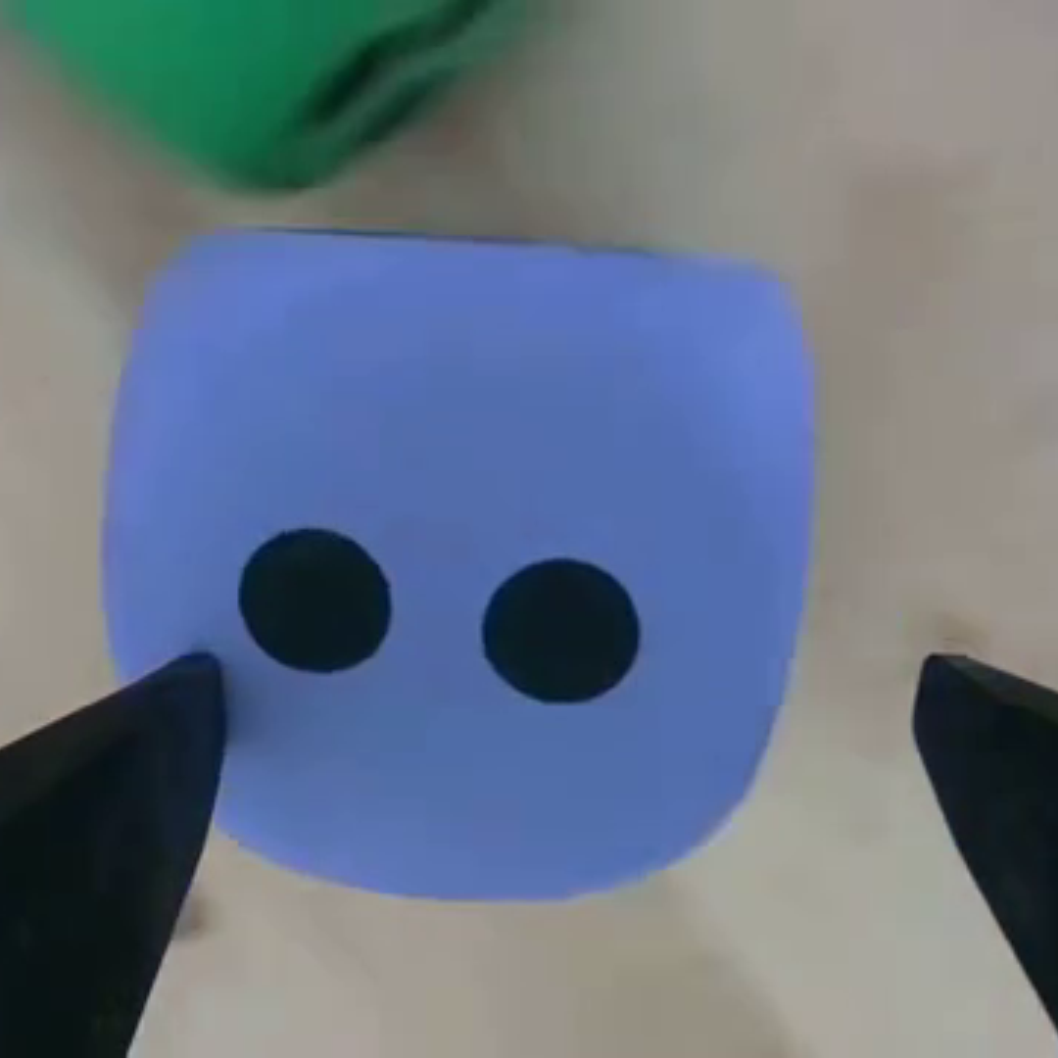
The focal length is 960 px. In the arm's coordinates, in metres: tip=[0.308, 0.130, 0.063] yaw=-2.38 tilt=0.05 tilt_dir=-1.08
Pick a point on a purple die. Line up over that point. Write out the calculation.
Purple die: at (462, 471)
Going straight down, the gripper lands at: (568, 698)
Gap right in the image ≈ -0.013 m
Gap up in the image ≈ 0.026 m
Image right, in the arm's axes = (cos(yaw), sin(yaw)) = (cos(-2.38), sin(-2.38)) = (-0.724, -0.690)
Image up, in the arm's axes = (-sin(yaw), cos(yaw)) = (0.690, -0.724)
Move = gap right * image right + gap up * image up = -0.013 * (-0.724, -0.690) + 0.026 * (0.690, -0.724) = (0.027, -0.010) m
New position = tip + move = (0.308, 0.130) + (0.027, -0.010) = (0.335, 0.120) m
Length of the move = sqrt(0.027^2 + (-0.010)^2) = 0.029 m
Lined up already (within 0.02 m)? 0.029 >= 0.02, so no
